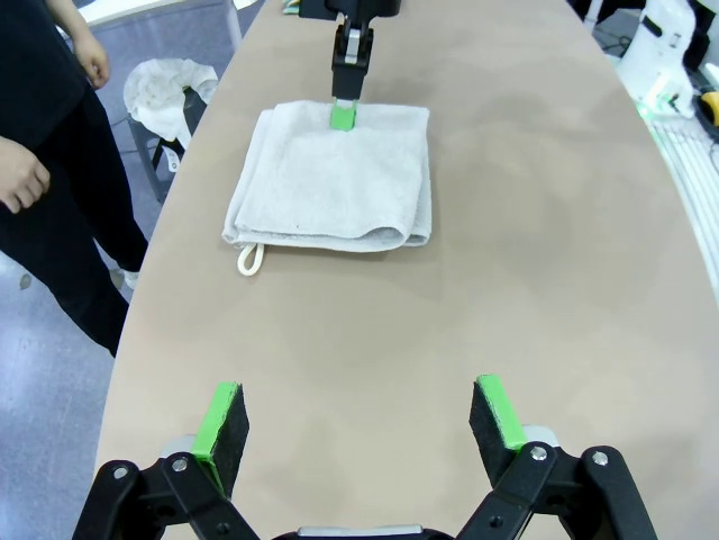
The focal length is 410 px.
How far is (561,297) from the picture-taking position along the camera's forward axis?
13.04 inches

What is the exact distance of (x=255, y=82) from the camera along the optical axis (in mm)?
485

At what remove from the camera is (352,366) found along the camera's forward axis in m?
0.310

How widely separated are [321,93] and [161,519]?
0.477 metres

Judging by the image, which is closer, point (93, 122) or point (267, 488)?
point (267, 488)

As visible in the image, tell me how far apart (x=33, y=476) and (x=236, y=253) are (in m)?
1.462

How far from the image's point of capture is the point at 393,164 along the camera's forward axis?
384mm

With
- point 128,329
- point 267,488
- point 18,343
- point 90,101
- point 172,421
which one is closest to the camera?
point 267,488

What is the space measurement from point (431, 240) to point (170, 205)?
0.269m

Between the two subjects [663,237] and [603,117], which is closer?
[663,237]

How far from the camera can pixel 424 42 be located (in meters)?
0.524

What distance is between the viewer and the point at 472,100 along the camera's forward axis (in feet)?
1.494

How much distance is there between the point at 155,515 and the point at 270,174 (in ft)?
1.161

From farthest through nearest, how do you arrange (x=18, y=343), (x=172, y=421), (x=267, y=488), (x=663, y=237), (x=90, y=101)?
1. (x=18, y=343)
2. (x=90, y=101)
3. (x=663, y=237)
4. (x=172, y=421)
5. (x=267, y=488)

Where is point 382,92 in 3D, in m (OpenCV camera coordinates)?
(0.029, -0.225, 0.464)

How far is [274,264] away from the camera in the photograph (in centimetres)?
35.4

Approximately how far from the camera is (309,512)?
10.16 inches

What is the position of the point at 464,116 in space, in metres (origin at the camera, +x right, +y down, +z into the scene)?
(0.124, -0.188, 0.441)

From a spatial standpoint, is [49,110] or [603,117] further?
[49,110]

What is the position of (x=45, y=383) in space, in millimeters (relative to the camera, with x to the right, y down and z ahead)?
(-1180, 398, 1180)

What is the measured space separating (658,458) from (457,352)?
210 mm

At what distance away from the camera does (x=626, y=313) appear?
32.1cm

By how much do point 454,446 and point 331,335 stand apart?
0.421 feet
